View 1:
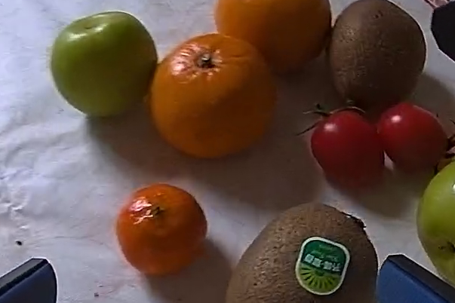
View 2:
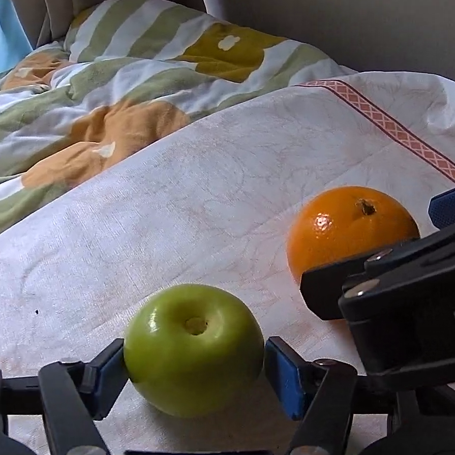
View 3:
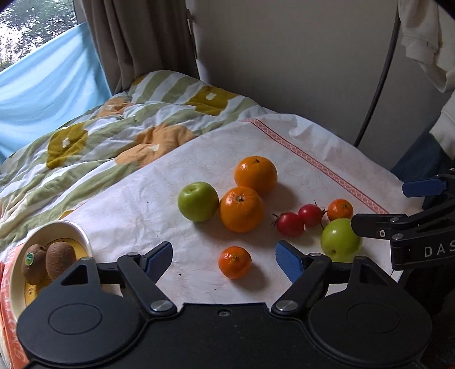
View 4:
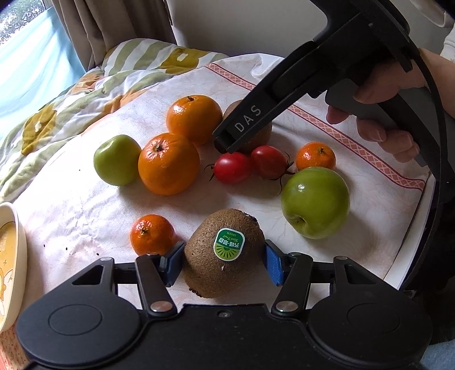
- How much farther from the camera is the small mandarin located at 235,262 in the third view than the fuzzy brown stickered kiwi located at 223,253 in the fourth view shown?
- 3.8 inches
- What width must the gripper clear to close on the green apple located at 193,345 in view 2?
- 2.0 inches
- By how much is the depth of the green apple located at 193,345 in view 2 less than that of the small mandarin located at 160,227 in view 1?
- 3.5 inches
